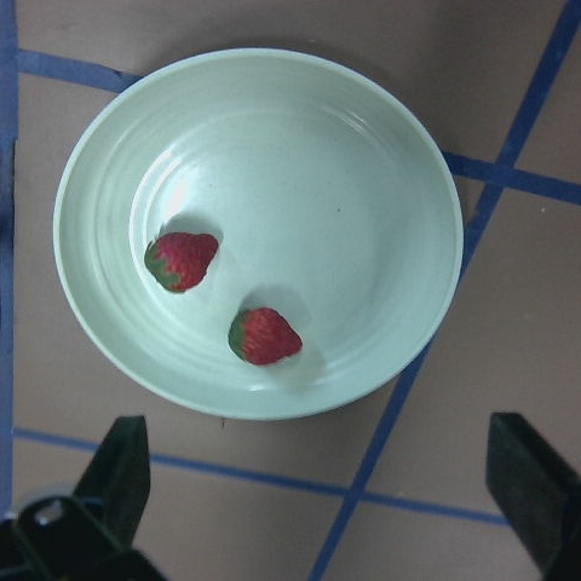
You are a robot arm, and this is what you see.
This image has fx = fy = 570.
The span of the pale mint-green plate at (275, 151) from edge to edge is 19 cm.
